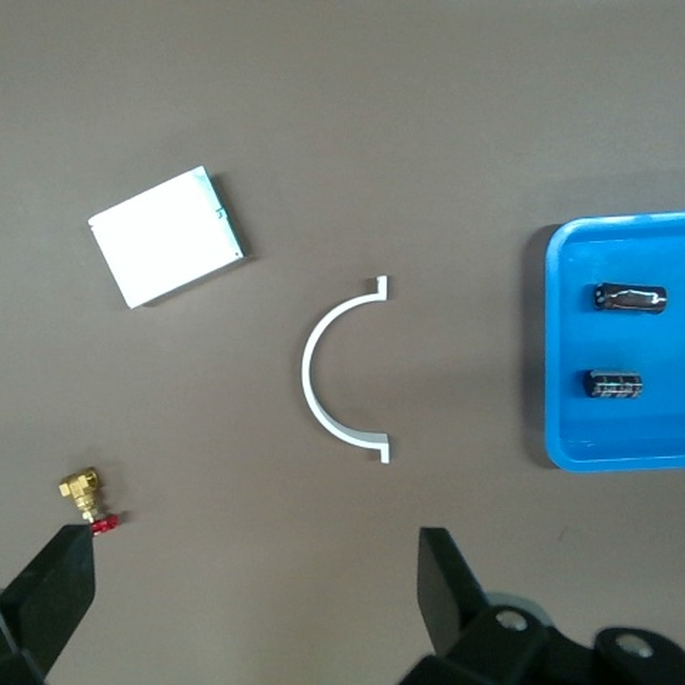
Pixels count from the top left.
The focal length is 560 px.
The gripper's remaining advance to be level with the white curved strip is 43 cm.
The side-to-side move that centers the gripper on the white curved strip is 10 cm to the right.
